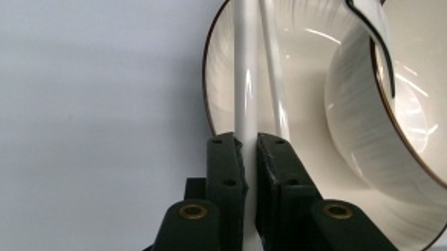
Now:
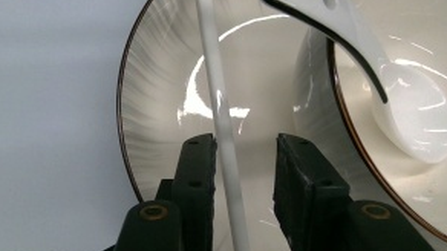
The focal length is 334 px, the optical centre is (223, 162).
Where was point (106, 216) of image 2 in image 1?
[166, 164]
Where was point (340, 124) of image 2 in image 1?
[377, 97]
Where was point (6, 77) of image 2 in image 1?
[91, 39]
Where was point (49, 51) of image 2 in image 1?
[126, 25]
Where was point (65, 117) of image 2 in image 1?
[136, 79]
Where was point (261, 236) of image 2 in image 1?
hidden
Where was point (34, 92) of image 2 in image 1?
[112, 55]
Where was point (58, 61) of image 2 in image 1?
[133, 35]
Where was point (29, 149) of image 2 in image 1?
[106, 100]
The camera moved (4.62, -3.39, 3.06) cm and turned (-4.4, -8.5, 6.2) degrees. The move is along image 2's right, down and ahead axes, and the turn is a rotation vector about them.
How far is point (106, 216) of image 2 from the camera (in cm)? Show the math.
Match in image 1: (166, 164)
Lens distortion: small
With the camera's turn undone = (166, 164) rotated by (4.4, 8.5, -6.2) degrees = (215, 142)
Disparity in x = 215 - 106 = 109 px
Pixels from centre = 215 - 223 = -8 px
Depth = (focal length * move right - pixels from centre * move ahead) / disparity = (334 * 4.62 - (-8) * 3.06) / 109 = (1543.08 - (-24.48)) / 109 = 1567.56 / 109 = 14.4 cm
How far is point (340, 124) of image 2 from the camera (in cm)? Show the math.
Match in image 1: (377, 97)
Lens distortion: small
With the camera's turn undone = (377, 97) rotated by (4.4, 8.5, -6.2) degrees = (436, 42)
Disparity in x = 436 - 340 = 96 px
Pixels from centre = 436 - 223 = 213 px
Depth = (focal length * move right - pixels from centre * move ahead) / disparity = (334 * 4.62 - 213 * 3.06) / 96 = (1543.08 - 651.78) / 96 = 891.3 / 96 = 9.3 cm
